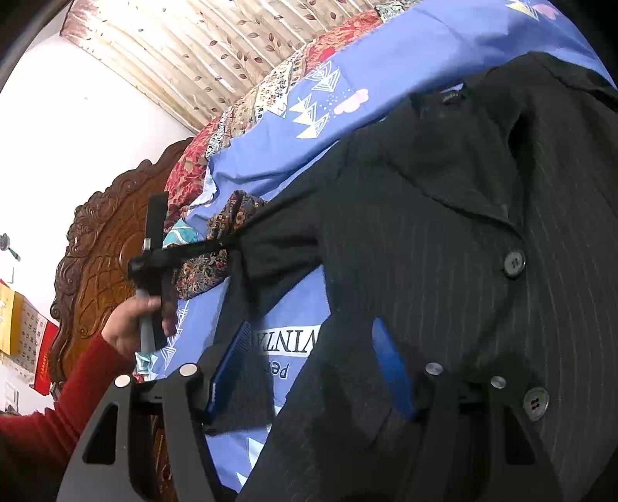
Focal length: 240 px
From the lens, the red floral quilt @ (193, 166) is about 77 cm away.
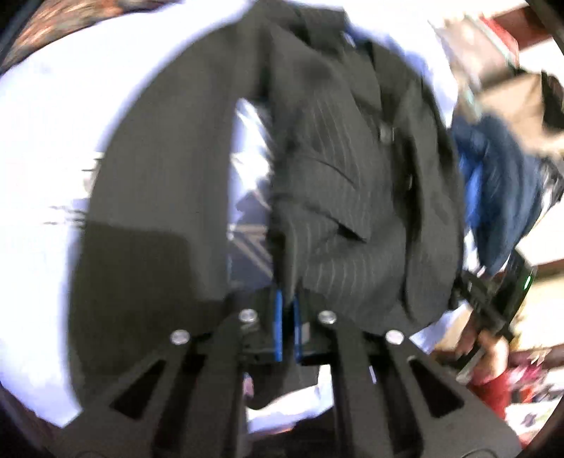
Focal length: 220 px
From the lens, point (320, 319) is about 7 cm away.
